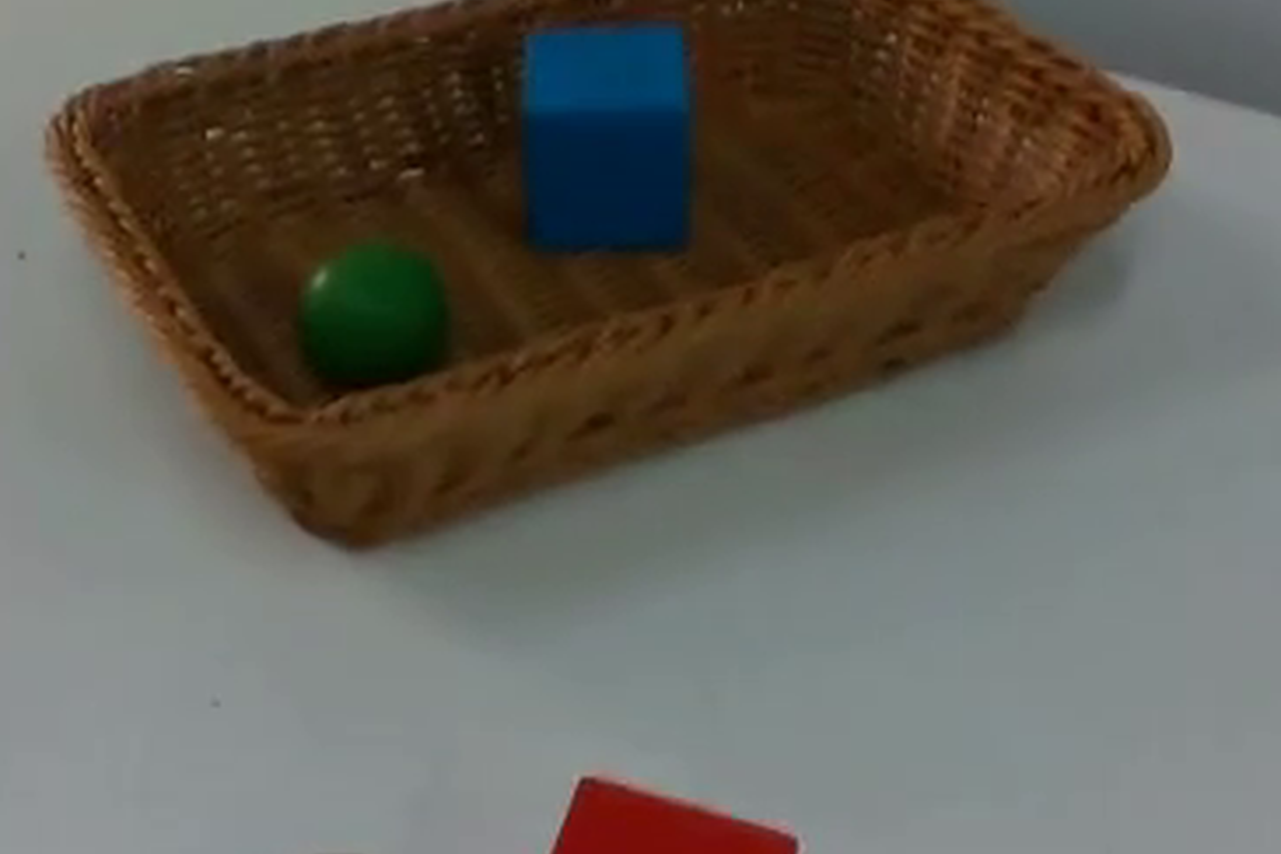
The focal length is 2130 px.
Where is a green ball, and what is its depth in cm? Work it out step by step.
Location: (376, 302)
Edges: (299, 315), (446, 315)
Span in pixels = 446 - 299 = 147 px
True span ≈ 4.1 cm
Depth = focal length · true span / span in pixels = 2130 · 4.1 / 147 = 59.4 cm
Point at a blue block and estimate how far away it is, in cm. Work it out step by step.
Location: (607, 89)
Edges: (607, 29), (607, 250)
Span in pixels = 250 - 29 = 221 px
True span ≈ 6.8 cm
Depth = focal length · true span / span in pixels = 2130 · 6.8 / 221 = 65.5 cm
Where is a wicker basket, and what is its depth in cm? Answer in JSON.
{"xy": [911, 159], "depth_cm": 70.0}
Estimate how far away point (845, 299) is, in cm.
57.7
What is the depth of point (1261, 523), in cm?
59.2
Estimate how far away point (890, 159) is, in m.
0.70
